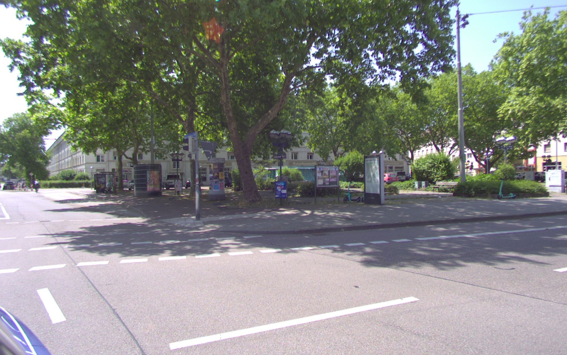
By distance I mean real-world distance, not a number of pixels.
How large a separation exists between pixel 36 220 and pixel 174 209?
5.79 meters

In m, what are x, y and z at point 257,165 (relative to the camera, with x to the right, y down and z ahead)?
(-2.53, -1.19, 31.48)

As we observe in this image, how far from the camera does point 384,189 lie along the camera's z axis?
50.7ft

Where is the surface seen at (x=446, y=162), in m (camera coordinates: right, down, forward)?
(13.20, -1.20, 26.35)

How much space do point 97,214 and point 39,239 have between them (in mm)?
8446

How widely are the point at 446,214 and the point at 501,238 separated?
442cm

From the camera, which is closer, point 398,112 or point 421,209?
point 421,209

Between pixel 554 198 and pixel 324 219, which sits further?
pixel 554 198

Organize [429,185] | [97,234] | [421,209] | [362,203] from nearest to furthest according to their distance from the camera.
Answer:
[97,234] → [421,209] → [362,203] → [429,185]

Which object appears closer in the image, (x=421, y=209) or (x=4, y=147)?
(x=421, y=209)

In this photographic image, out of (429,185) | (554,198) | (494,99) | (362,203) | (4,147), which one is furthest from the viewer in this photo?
(4,147)

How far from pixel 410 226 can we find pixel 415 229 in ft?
2.57

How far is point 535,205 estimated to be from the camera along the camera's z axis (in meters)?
15.0

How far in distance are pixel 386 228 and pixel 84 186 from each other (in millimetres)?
62290

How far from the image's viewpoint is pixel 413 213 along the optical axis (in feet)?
41.9

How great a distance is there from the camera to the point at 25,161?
70.0 m

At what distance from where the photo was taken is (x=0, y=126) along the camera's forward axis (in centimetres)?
6807

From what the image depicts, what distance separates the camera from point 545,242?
24.8 feet

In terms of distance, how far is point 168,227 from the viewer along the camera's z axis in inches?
448

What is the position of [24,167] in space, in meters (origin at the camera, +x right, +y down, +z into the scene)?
(-57.92, -2.20, 71.20)

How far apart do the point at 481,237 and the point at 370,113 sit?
16.4 metres

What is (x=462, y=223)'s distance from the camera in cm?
1139

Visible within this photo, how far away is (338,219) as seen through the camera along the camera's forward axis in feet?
38.0
